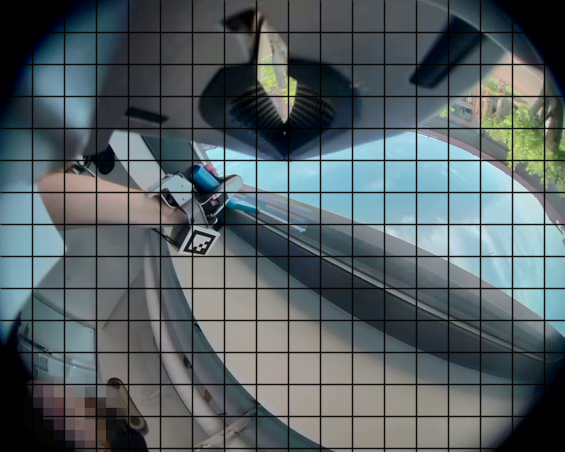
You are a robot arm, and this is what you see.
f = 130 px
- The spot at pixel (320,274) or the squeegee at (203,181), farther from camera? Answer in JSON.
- {"result": "spot at pixel (320,274)"}
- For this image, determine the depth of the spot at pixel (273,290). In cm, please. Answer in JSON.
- {"result_cm": 33.0}
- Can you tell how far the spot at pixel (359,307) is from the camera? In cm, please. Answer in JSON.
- {"result_cm": 24.4}
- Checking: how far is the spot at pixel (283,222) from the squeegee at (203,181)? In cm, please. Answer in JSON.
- {"result_cm": 24.8}
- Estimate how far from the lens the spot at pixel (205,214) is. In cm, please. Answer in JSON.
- {"result_cm": 22.9}
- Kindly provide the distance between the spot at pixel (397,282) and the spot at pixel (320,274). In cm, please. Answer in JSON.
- {"result_cm": 17.5}
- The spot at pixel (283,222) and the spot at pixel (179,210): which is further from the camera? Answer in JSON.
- {"result": "spot at pixel (283,222)"}
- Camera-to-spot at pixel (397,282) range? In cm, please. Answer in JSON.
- {"result_cm": 21.6}
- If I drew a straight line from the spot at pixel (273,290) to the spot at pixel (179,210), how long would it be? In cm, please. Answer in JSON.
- {"result_cm": 28.3}
